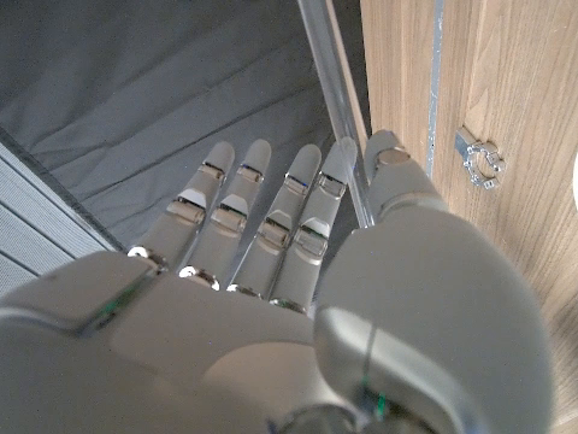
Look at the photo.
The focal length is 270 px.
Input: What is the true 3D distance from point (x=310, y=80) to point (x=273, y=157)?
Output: My estimate is 19.8 cm.
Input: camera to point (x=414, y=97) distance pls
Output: It's about 49.1 cm away.
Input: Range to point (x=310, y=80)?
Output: Roughly 64.1 cm.
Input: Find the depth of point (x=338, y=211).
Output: It's about 91.1 cm away.
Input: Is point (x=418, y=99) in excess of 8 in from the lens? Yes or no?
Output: Yes
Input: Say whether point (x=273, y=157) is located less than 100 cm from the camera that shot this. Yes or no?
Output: Yes
